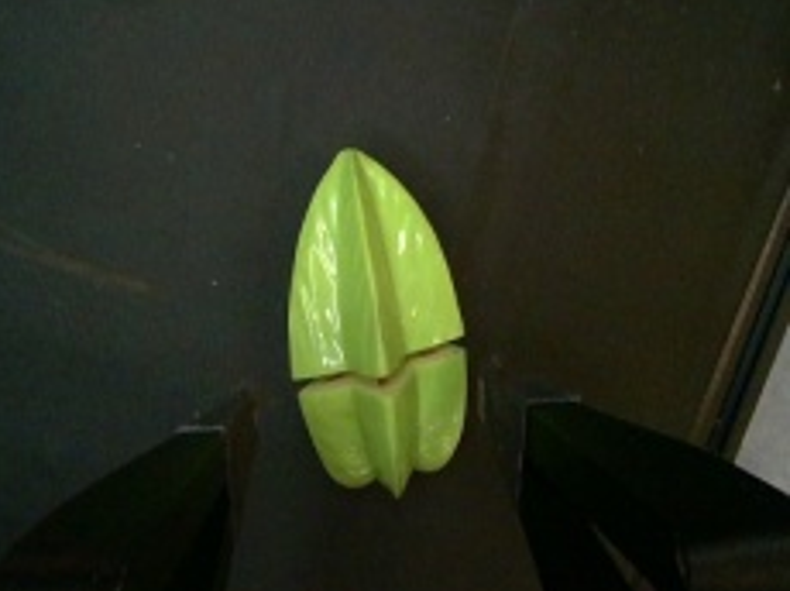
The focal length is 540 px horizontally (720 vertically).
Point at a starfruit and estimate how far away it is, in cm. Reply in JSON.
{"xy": [376, 324], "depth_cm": 15.7}
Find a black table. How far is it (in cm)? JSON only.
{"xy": [565, 118], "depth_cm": 17.8}
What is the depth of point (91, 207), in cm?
17.8
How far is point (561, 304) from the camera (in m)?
0.19
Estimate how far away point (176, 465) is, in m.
0.10
